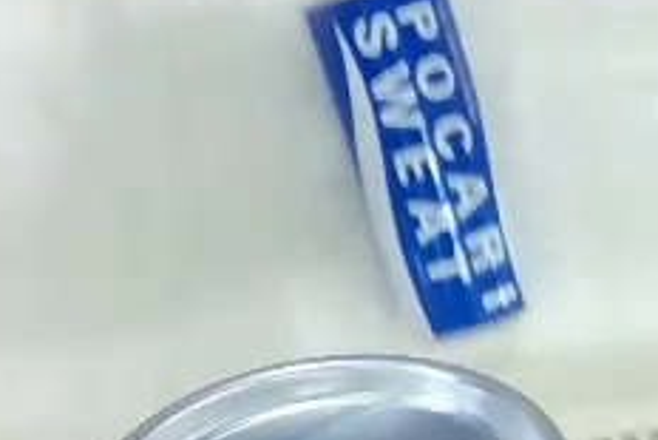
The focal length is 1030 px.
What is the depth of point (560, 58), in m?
0.42
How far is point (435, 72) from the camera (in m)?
0.38
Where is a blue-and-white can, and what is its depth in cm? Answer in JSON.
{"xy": [387, 41], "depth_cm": 37.5}
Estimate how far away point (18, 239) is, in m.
0.40
